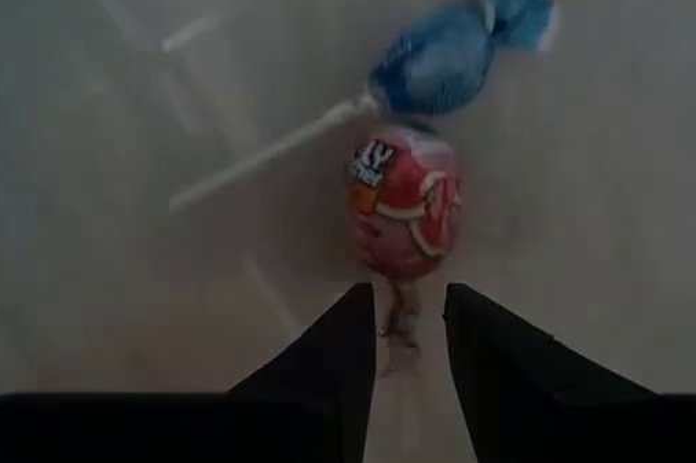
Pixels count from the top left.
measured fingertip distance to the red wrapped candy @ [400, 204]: 2.9 cm
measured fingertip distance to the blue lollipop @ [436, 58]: 5.5 cm
